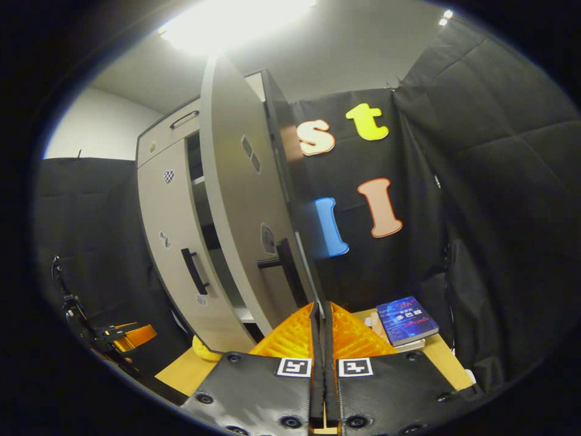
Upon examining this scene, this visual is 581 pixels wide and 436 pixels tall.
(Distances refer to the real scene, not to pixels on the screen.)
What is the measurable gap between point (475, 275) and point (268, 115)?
1.03m

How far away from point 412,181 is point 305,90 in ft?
2.91

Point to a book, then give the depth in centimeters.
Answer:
[407,319], 49.0 centimeters

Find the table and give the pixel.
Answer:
(188, 369)

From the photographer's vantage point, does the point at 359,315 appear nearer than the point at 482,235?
No

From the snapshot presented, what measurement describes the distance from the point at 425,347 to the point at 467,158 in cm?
78.1

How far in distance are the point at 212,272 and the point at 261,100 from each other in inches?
19.10

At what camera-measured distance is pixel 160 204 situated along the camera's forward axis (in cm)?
48.9

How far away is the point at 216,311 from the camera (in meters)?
0.47

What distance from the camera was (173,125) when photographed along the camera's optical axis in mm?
461

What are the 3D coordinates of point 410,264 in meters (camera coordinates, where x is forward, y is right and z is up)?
(0.844, 0.615, -0.277)

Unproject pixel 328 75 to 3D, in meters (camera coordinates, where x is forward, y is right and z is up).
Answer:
(0.922, 0.188, 1.050)

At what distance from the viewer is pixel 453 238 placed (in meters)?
0.68

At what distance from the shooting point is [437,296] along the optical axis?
2.357 feet

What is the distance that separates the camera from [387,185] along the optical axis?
0.85m

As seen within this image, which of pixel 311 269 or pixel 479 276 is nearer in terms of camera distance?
pixel 311 269

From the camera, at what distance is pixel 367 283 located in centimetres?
87.7

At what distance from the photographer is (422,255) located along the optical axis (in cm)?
79.7
